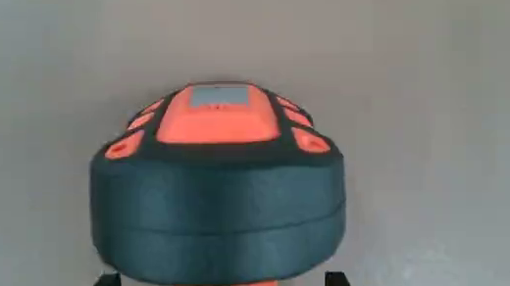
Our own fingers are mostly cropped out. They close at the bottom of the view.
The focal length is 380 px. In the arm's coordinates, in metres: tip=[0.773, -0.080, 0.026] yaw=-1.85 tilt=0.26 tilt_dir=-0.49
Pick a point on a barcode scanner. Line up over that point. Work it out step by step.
Barcode scanner: pixel (218, 194)
Where the gripper would land: (226, 279)
Gap right in the picture ≈ -0.002 m
Gap up in the picture ≈ 0.034 m
Picture right, in the arm's axes = (cos(yaw), sin(yaw)) = (cos(-1.85), sin(-1.85)) = (-0.276, -0.961)
Picture up, in the arm's axes = (-sin(yaw), cos(yaw)) = (0.961, -0.276)
Move = gap right · picture right + gap up · picture up = -0.002 · (-0.276, -0.961) + 0.034 · (0.961, -0.276) = (0.033, -0.007) m
Target = tip + move = (0.773, -0.080) + (0.033, -0.007) = (0.806, -0.087) m
Length of the move = √(0.033² + (-0.007)²) = 0.034 m
Lined up to begin with (within 0.02 m)? 0.034 ≥ 0.02, so no
